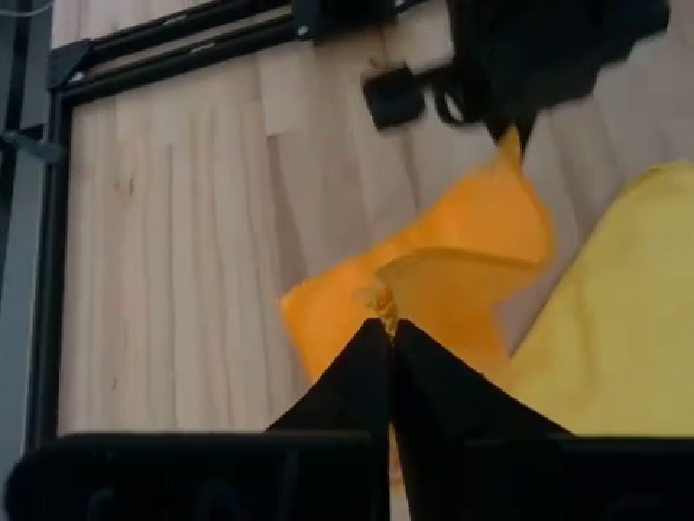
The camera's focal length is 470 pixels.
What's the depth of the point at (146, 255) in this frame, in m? About 0.489 meters
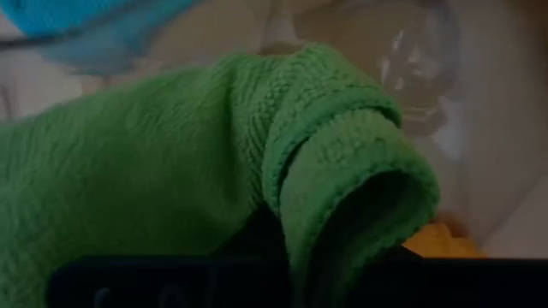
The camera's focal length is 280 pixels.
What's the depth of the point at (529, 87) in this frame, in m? About 0.110 meters
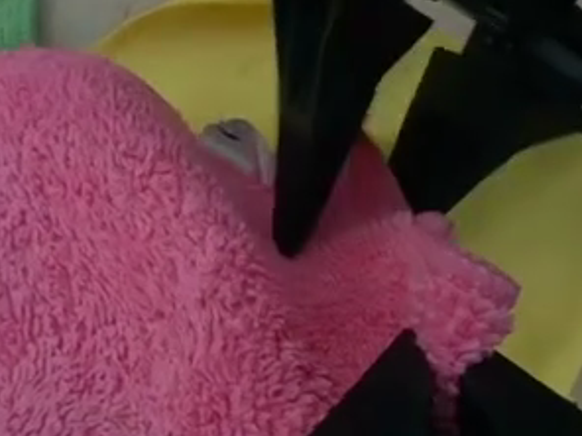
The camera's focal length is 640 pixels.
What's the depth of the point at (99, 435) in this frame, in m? About 0.139 meters
